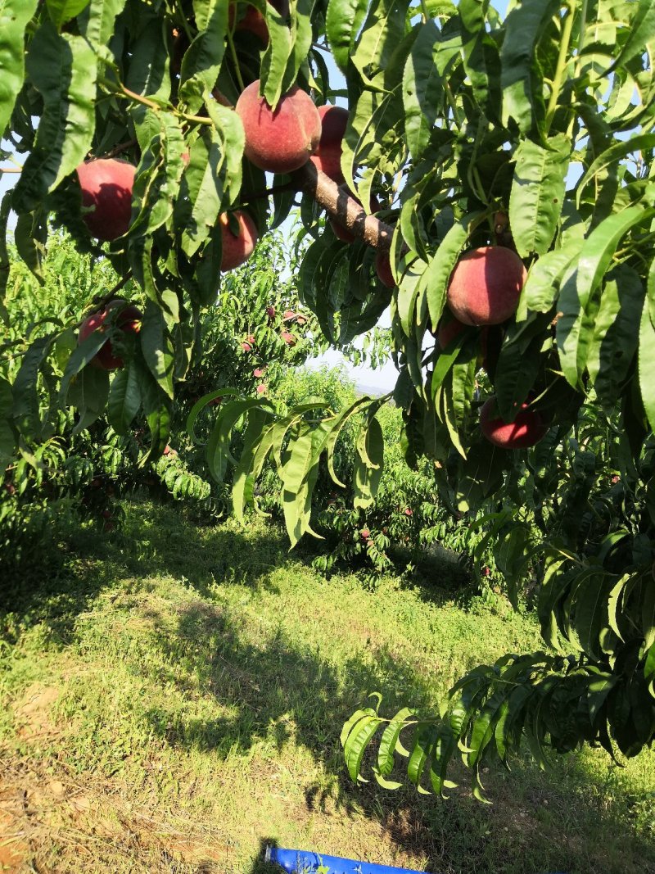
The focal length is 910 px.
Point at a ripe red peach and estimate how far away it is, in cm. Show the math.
Location: (278, 129)
Opposite edges: (246, 88), (305, 162)
Size in the image = sqrt((305 - 246)^2 + (162 - 88)^2) = 95 px
True size ≈ 8.0 cm
Distance from the camera = focal length * true size / size in the image = 910 * 8.0 / 95 = 76.6 cm
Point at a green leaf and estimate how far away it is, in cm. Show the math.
Location: (60, 115)
Opposite edges: (31, 210), (70, 34)
Size in the image = sqrt((70 - 31)^2 + (210 - 34)^2) = 180 px
True size ≈ 12.3 cm
Distance from the camera = focal length * true size / size in the image = 910 * 12.3 / 180 = 62.2 cm
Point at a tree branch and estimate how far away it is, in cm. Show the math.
Location: (343, 207)
Opposite edges: (297, 169), (390, 246)
Size in the image = sqrt((390 - 297)^2 + (246 - 169)^2) = 121 px
True size ≈ 11.5 cm
Distance from the camera = focal length * true size / size in the image = 910 * 11.5 / 121 = 86.5 cm
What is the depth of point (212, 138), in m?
0.70
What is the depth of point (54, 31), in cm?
60.7
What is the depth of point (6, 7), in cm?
57.4
